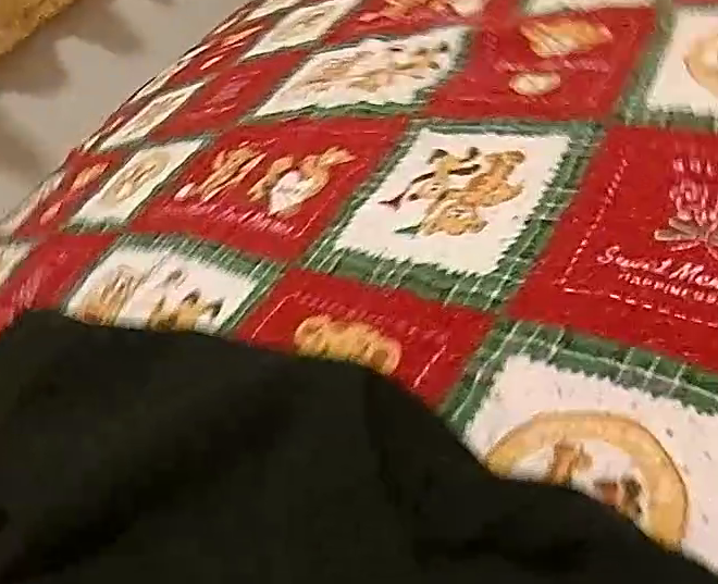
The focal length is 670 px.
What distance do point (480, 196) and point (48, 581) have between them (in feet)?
0.604

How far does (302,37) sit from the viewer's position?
18.39 inches

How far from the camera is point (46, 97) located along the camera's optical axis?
1.298 m

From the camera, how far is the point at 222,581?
14.4cm

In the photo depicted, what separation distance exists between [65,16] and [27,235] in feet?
3.588

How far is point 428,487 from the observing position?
0.475 feet

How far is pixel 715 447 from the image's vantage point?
0.127 meters

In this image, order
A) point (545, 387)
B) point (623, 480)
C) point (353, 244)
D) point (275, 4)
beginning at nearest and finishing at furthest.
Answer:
1. point (623, 480)
2. point (545, 387)
3. point (353, 244)
4. point (275, 4)

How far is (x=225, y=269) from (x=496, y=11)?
214 millimetres

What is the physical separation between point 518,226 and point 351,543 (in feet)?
0.374

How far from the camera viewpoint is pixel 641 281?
17.0 centimetres

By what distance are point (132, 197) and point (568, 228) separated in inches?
11.12

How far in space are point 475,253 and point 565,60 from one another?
0.409ft

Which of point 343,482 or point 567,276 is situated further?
point 567,276

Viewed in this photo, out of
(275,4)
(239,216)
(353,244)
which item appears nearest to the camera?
(353,244)

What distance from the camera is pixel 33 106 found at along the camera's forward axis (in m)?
1.281

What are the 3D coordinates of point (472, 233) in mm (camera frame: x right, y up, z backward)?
(37, 20, -214)

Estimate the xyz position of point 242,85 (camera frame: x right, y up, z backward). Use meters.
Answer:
(-0.077, 0.148, -0.453)

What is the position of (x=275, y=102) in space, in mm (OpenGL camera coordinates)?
(-46, 115, -390)

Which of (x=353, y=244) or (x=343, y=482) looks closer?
(x=343, y=482)

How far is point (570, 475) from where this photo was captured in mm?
140

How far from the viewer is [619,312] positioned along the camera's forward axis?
0.545 feet

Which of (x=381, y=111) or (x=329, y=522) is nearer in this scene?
(x=329, y=522)
